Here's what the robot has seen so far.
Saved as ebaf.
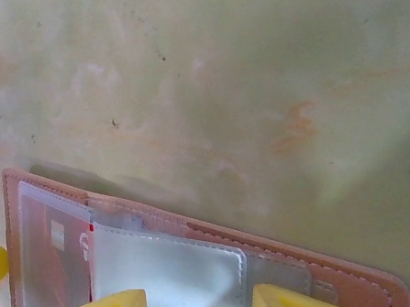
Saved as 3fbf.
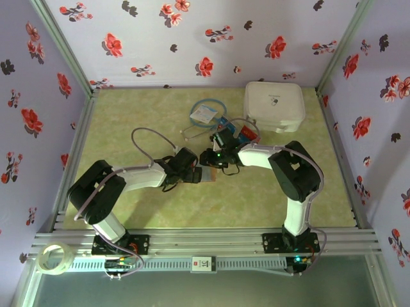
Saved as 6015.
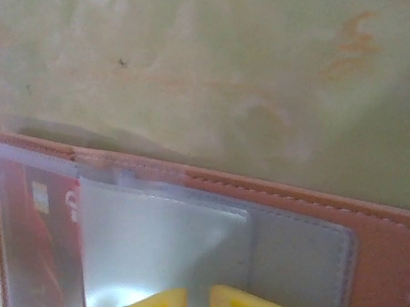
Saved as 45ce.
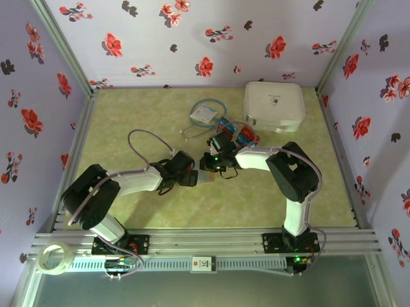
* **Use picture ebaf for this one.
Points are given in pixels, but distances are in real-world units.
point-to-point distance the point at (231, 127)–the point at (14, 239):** 12.3 centimeters
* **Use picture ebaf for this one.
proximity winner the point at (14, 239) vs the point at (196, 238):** the point at (196, 238)
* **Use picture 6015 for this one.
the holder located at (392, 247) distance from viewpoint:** 7.2 centimeters
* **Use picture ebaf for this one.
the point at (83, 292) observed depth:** 13.0 centimeters
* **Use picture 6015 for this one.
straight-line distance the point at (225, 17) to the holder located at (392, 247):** 6.3 centimeters
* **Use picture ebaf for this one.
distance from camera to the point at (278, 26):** 9.0 centimeters
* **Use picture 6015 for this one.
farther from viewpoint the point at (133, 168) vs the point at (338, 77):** the point at (133, 168)
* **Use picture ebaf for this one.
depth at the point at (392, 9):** 7.6 centimeters
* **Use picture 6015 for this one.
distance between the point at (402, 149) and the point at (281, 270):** 3.8 centimeters
